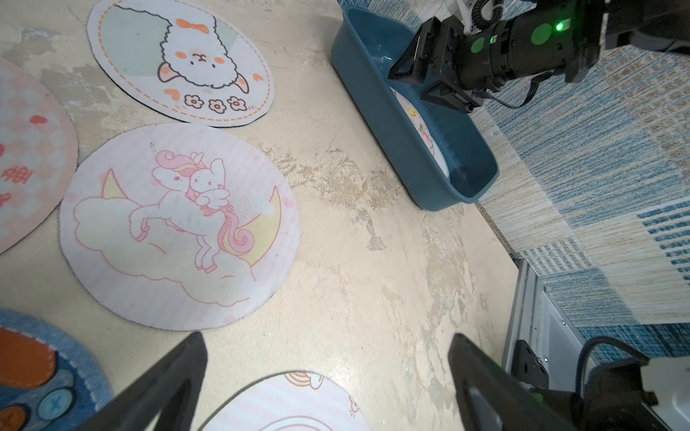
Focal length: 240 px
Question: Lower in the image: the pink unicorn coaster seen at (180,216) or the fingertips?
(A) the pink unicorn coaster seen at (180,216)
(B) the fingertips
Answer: B

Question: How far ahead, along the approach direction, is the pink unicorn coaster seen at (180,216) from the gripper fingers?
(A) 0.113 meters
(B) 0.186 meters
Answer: A

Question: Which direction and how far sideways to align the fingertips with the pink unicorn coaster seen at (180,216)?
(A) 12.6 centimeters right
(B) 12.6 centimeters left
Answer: B

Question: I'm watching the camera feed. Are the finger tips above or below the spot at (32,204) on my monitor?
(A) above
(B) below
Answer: B

